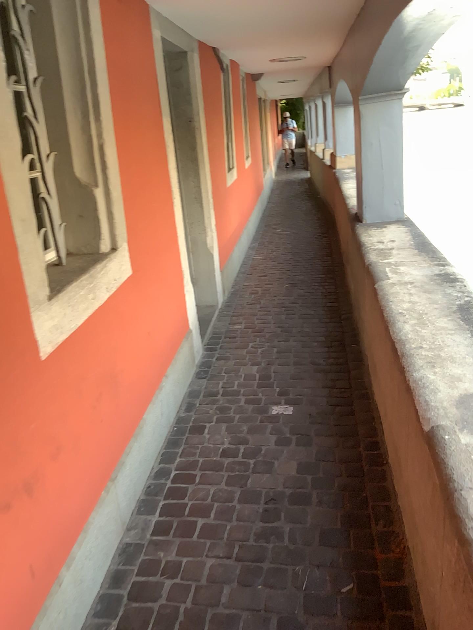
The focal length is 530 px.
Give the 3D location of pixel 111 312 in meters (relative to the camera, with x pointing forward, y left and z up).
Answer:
(2.03, 0.49, 0.00)

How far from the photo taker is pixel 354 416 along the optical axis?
2.58 m

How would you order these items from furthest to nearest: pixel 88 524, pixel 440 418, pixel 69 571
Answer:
pixel 88 524
pixel 69 571
pixel 440 418

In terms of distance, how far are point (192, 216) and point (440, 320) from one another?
208 cm

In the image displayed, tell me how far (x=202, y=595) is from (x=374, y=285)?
1.57m

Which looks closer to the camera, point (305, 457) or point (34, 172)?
point (34, 172)

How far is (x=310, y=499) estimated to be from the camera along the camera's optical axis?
203cm

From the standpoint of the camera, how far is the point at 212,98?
14.0 ft

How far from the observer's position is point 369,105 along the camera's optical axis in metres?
3.63

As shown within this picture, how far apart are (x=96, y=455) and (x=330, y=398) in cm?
137

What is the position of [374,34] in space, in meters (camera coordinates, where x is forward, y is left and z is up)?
(2.43, -0.63, 1.29)

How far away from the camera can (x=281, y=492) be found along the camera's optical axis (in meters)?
2.09

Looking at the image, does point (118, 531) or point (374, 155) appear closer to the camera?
point (118, 531)

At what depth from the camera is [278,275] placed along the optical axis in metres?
4.93

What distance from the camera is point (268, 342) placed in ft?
11.6

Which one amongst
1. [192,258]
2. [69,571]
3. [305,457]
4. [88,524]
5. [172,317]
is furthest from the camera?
[192,258]

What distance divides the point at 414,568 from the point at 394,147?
9.65 ft

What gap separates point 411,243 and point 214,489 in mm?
1874

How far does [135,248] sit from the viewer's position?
233 centimetres

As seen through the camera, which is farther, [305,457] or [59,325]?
[305,457]

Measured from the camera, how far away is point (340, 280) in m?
3.99

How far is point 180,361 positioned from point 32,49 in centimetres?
170

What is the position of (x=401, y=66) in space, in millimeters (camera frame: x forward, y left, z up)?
(2834, -885, 1332)
